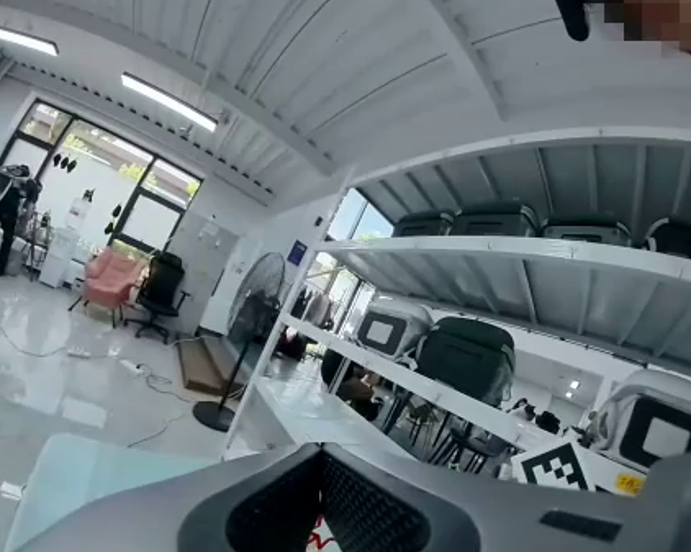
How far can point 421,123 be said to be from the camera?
1957mm

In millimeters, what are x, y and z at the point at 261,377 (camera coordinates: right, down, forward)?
(-450, 540, 1196)

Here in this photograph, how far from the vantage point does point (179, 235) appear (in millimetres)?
3159

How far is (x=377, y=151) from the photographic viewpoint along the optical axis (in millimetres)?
2504

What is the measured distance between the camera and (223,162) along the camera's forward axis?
378.4 cm

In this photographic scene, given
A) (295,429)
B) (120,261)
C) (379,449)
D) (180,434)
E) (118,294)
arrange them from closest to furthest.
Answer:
1. (295,429)
2. (379,449)
3. (180,434)
4. (118,294)
5. (120,261)

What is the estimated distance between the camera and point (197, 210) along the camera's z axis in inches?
139.95

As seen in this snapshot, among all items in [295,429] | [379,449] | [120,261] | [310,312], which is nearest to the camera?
[295,429]

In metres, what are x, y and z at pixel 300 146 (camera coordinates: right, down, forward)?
(-0.481, -1.487, 2.698)

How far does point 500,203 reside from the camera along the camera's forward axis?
2.607 feet

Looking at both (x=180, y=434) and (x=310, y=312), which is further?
(x=310, y=312)

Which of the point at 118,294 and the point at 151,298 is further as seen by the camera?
the point at 151,298

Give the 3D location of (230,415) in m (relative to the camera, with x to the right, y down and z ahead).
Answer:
(-0.984, 1.181, 1.758)

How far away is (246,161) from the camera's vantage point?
3.61 meters

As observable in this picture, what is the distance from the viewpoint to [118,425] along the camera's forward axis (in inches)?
37.96

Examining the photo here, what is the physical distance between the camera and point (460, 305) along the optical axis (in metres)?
1.24

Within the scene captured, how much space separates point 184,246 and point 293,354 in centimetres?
279.7

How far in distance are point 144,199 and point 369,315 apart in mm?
4107

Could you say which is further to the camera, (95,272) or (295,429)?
(95,272)

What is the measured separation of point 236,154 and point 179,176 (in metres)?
1.04

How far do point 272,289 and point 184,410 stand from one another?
1.23 meters

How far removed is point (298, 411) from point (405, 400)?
1206mm

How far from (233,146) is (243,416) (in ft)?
11.87
